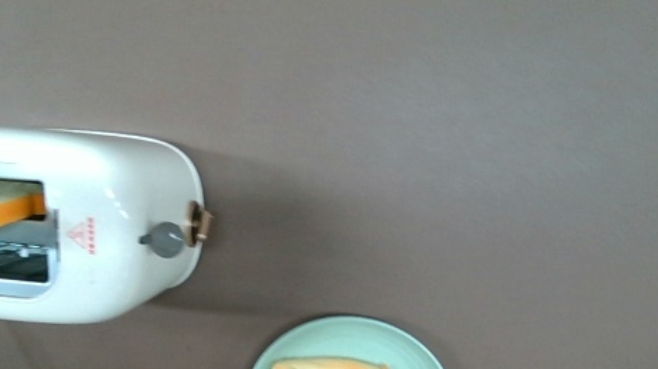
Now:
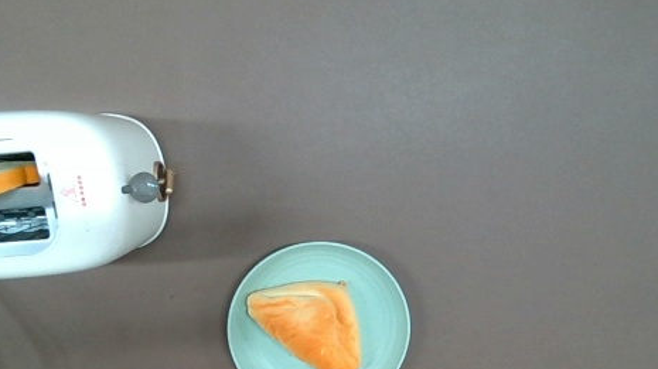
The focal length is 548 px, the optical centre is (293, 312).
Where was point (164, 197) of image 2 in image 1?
[195, 242]
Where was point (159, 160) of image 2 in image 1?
[196, 199]
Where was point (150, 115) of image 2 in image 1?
[196, 145]
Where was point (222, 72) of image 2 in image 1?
[285, 109]
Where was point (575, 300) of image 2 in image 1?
out of view
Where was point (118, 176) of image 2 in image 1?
[137, 223]
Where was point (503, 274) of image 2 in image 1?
out of view
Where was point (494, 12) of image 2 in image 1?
[619, 82]
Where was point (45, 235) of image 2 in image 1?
[44, 278]
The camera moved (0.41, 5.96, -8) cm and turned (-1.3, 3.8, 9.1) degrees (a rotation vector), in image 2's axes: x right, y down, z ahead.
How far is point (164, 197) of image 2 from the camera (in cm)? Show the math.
Match in image 1: (195, 242)
Lens distortion: small
Without the rotation = (195, 242) rotated by (1.3, -3.8, -9.1) degrees = (146, 248)
Parallax in y = 248 − 197 = 51 px
Pixels from centre = 248 − 312 = -64 px
Depth = (focal length × move down − pixels from centre × move ahead) ÷ parallax = (548 × 5.96 − (-64) × (-8)) ÷ 51 = (3266.08 − 512) ÷ 51 = 2754.08 ÷ 51 = 54.0 cm
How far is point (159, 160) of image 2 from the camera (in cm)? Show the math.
Match in image 1: (196, 199)
Lens distortion: small
Without the rotation = (196, 199) rotated by (1.3, -3.8, -9.1) degrees = (140, 204)
Parallax in y = 204 − 160 = 44 px
Pixels from centre = 204 − 312 = -108 px
Depth = (focal length × move down − pixels from centre × move ahead) ÷ parallax = (548 × 5.96 − (-108) × (-8)) ÷ 44 = (3266.08 − 864) ÷ 44 = 2402.08 ÷ 44 = 54.6 cm
